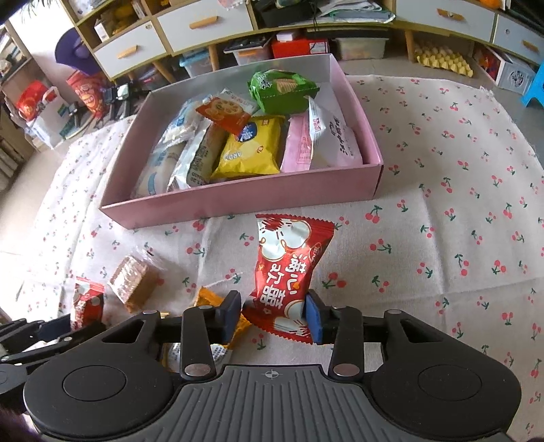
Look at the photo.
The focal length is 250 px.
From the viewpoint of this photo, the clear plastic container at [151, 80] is 97 cm away.
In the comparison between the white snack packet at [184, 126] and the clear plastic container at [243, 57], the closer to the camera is the white snack packet.
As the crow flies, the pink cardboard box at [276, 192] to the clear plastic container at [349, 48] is 99 cm.
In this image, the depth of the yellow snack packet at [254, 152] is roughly 21 cm.
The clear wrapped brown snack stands 2 cm high.
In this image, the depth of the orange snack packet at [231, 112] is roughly 23 cm.
